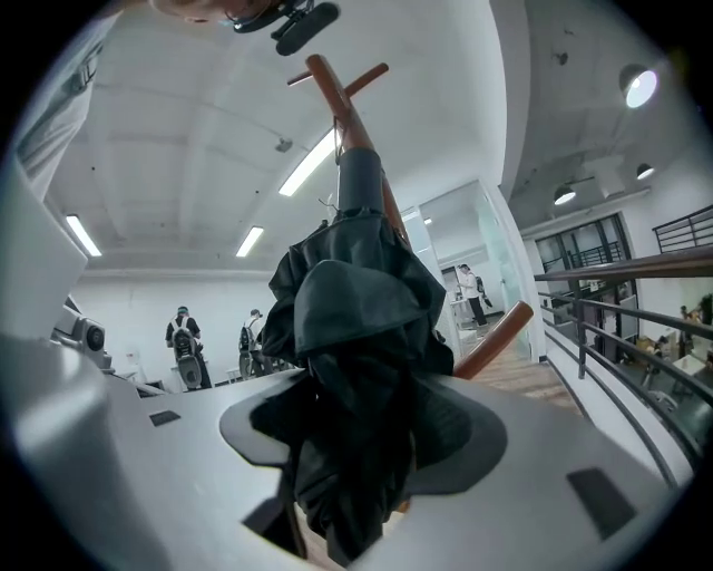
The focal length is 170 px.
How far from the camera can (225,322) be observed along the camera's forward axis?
3.749 m

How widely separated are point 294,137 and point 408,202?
6.450 ft

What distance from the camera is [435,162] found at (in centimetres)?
205.8

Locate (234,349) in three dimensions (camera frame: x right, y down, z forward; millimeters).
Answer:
(-3416, 1692, 3726)

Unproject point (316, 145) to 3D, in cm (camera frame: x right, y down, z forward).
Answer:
(-48.9, -152.8, 148.0)

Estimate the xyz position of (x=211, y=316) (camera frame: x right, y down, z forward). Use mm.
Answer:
(-3964, 780, 3518)

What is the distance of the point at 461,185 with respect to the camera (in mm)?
1869

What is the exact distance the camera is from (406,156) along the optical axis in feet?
7.527

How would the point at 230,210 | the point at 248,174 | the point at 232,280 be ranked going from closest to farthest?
the point at 248,174 < the point at 230,210 < the point at 232,280

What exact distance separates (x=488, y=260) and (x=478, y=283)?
0.800 m

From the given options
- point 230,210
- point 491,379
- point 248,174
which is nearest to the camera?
point 491,379

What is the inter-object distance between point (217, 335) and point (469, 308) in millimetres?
6904

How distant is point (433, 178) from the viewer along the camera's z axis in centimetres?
210.8

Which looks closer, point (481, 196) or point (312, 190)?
point (481, 196)

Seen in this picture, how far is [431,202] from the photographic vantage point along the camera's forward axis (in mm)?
2201

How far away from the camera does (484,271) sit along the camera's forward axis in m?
3.985

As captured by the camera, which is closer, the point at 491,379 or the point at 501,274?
the point at 491,379

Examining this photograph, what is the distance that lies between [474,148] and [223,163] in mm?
3839

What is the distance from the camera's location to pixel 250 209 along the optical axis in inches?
123.05

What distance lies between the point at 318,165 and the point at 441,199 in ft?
5.714

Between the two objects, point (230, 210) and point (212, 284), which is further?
point (212, 284)

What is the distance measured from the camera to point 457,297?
4.549 metres

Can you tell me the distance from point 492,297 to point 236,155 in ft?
20.752
